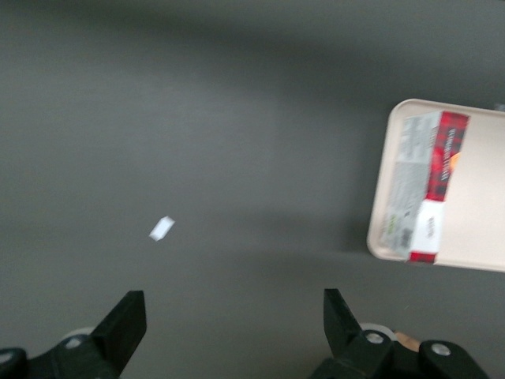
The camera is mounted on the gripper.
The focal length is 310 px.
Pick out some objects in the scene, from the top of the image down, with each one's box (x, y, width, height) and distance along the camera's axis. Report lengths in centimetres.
1. beige plastic tray: [368, 99, 137, 173], 52.9 cm
2. small white paper piece: [149, 216, 25, 26], 50.3 cm

